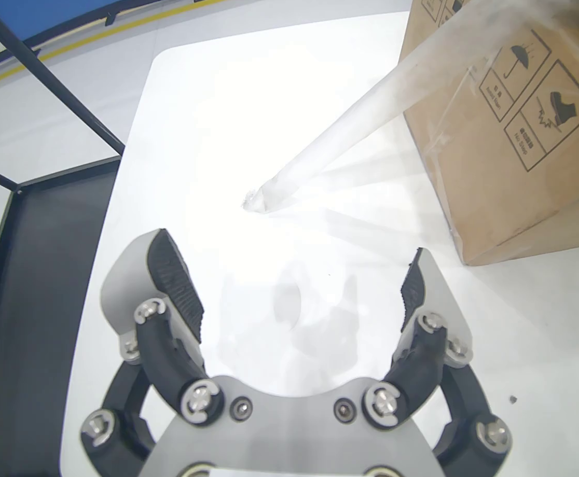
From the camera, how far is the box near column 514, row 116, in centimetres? Approximately 13.5 centimetres
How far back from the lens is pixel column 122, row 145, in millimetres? Approximately 570 millimetres
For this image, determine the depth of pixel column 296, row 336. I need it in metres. Approximately 0.218 metres
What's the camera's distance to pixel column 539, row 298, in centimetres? Approximately 20.0 centimetres
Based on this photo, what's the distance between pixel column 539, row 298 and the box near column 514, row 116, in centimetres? Approximately 16.3 centimetres
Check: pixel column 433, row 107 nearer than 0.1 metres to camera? Nope
